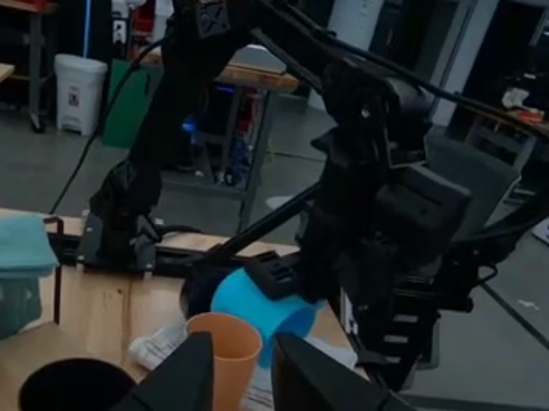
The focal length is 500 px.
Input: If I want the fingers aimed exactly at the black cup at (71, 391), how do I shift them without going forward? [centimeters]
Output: 10.5 centimeters to the left and 14.4 centimeters down
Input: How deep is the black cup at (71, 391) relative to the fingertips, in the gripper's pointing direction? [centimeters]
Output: approximately 20.8 centimeters
